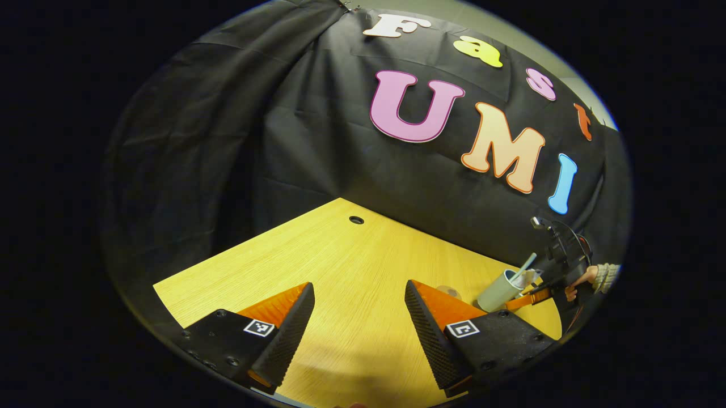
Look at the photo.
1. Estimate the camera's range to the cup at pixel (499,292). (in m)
About 0.280m from the camera.
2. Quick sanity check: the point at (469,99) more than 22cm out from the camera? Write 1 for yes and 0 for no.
1
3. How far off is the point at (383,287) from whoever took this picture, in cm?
Approximately 34.4cm.
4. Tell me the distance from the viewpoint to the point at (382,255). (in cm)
Depth: 46.2cm.
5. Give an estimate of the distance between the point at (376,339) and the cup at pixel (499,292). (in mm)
Around 294mm, point to point.
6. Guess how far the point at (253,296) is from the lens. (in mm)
It's about 224mm away.
